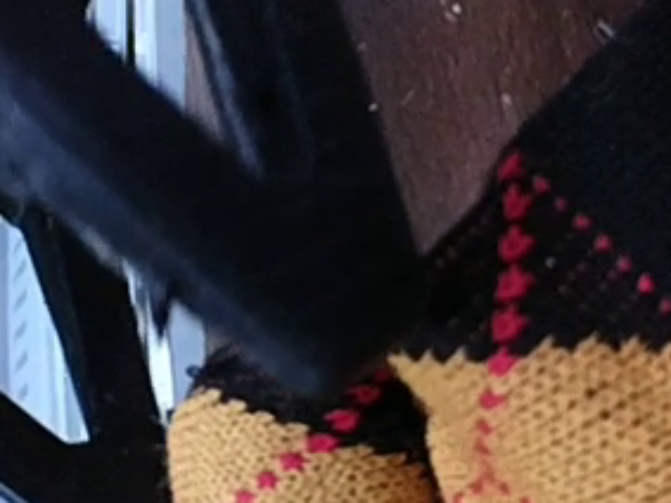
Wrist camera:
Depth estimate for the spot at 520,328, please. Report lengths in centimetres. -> 6.5 centimetres
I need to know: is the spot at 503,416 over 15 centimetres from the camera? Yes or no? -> No
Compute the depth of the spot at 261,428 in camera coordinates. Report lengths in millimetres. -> 85 millimetres
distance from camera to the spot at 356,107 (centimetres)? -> 6.5 centimetres
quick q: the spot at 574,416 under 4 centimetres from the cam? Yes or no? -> No
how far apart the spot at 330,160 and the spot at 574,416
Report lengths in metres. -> 0.028 metres
